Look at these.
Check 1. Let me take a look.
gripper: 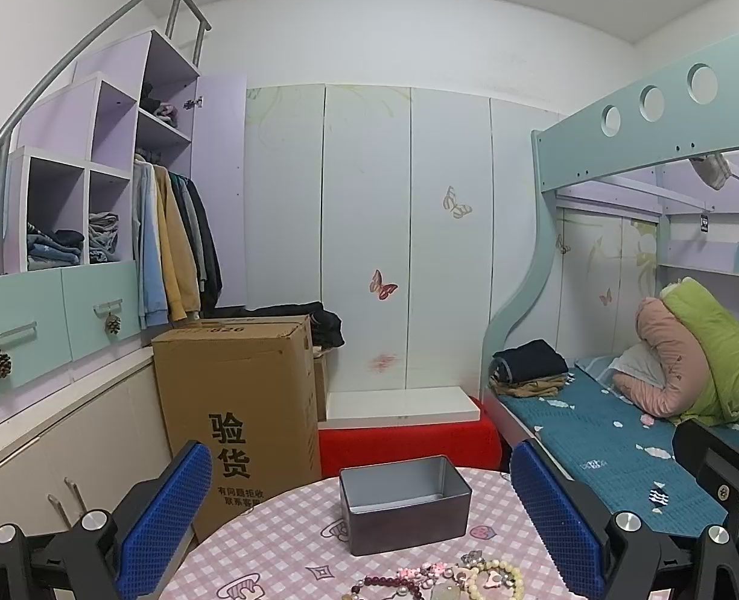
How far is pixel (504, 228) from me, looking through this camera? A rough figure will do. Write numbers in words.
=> six feet
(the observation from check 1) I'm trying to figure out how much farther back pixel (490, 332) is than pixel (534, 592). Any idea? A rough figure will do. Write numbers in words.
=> five feet
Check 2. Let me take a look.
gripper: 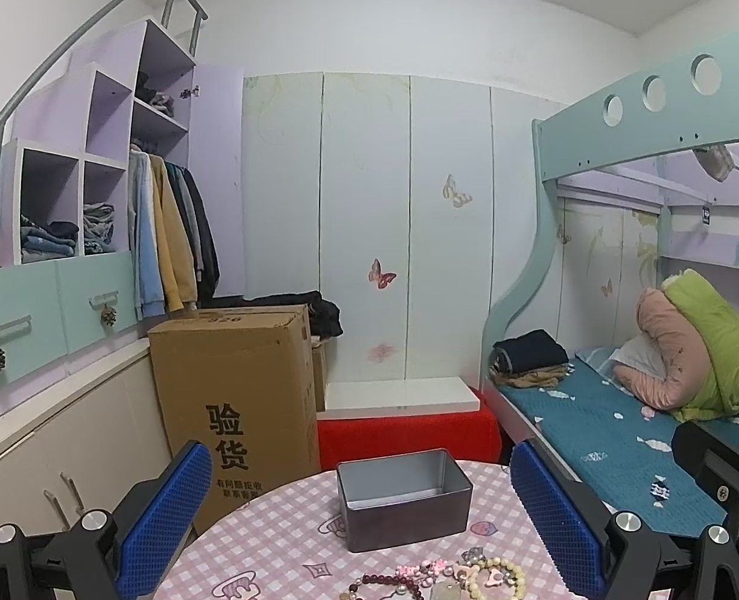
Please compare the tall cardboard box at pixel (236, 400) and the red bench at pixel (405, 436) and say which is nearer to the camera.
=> the tall cardboard box
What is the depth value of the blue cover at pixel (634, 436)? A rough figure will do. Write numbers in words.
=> three feet
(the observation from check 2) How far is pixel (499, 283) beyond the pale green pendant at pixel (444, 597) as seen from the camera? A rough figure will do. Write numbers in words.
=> five feet
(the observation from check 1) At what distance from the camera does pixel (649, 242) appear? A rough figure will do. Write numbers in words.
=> six feet
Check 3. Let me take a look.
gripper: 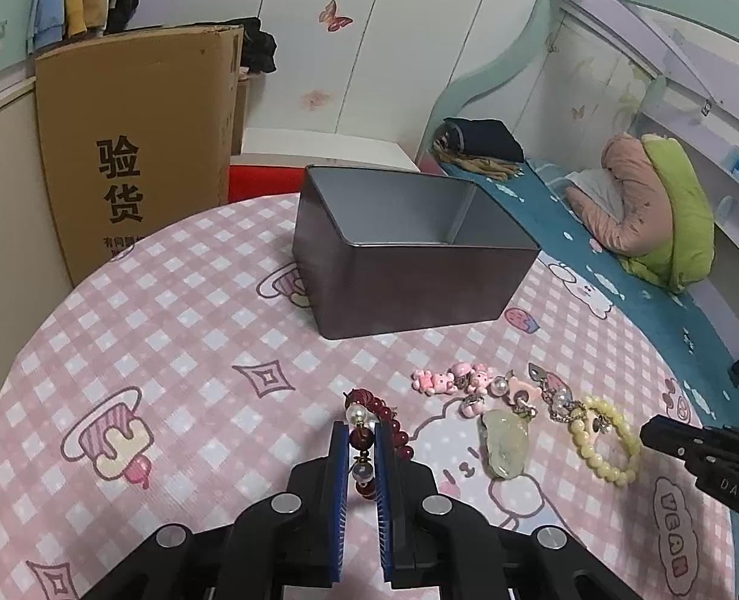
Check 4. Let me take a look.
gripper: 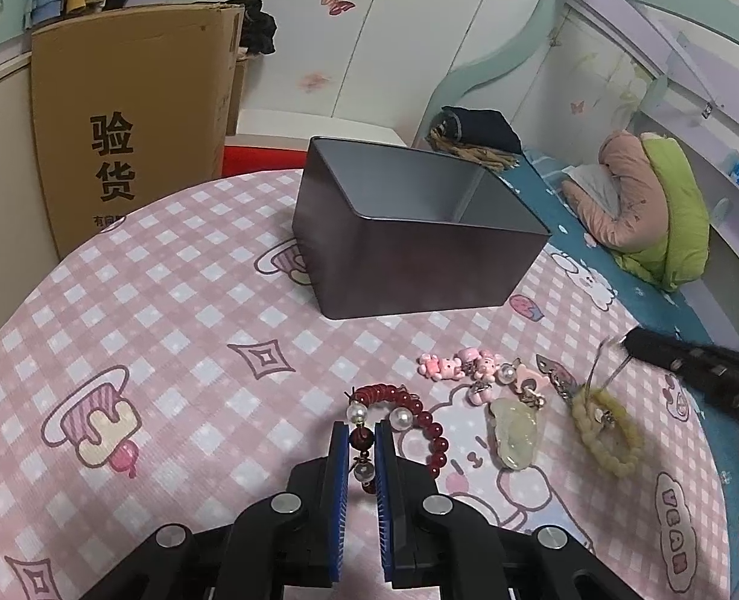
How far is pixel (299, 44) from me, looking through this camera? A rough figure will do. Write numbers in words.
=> four feet
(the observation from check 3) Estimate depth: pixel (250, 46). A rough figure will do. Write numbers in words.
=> three feet
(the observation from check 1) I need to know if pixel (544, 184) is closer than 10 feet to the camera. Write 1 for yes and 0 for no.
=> 1
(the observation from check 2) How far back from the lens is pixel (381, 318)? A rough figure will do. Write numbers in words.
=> six feet
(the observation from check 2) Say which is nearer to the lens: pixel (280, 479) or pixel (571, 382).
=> pixel (280, 479)
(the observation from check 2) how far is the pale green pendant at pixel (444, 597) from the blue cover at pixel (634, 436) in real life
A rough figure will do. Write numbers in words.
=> four feet
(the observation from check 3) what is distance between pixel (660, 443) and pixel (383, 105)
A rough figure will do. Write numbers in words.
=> five feet
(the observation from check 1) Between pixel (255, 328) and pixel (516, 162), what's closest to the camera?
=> pixel (255, 328)
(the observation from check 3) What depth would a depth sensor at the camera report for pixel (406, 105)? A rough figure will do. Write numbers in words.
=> five feet
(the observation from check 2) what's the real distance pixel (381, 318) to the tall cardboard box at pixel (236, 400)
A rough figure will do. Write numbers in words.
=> three feet
